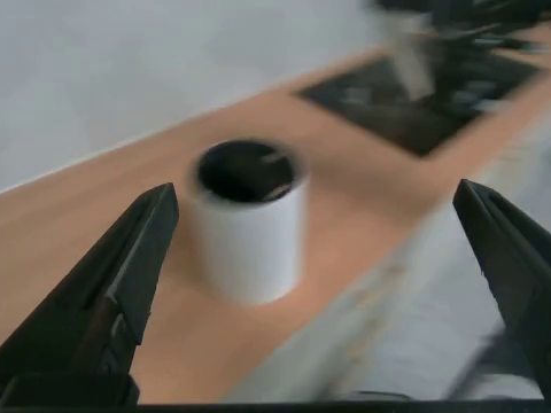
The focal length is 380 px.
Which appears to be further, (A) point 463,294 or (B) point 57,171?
(A) point 463,294

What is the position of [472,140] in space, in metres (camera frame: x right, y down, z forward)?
(0.493, -0.166, 0.903)

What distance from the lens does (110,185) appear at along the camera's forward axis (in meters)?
0.730

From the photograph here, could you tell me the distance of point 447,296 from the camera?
1478 mm

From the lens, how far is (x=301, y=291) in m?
0.569

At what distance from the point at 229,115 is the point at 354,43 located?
602 millimetres

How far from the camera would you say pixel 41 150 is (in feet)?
2.381

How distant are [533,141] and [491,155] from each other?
35.6 cm

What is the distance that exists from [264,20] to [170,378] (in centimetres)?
84.3

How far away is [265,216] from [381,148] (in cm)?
52.5

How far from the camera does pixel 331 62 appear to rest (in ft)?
3.953

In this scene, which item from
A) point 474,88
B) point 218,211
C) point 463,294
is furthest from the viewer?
point 463,294

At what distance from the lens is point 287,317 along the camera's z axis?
1.763 ft

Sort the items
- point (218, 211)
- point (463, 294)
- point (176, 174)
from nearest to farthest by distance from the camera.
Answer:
point (218, 211), point (176, 174), point (463, 294)

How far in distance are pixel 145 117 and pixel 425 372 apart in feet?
4.021

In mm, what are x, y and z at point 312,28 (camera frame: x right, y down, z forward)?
(110, -524, 1082)

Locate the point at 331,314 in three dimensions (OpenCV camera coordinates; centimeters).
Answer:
(8.3, 16.2, 54.6)

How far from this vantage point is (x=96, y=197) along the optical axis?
705 millimetres

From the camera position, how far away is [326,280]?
1.925 ft

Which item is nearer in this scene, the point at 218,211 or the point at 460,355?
the point at 218,211

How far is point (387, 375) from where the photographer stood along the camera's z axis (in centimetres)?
125.2

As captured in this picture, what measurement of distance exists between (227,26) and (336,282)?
0.654m

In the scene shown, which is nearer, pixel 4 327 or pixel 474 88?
pixel 4 327
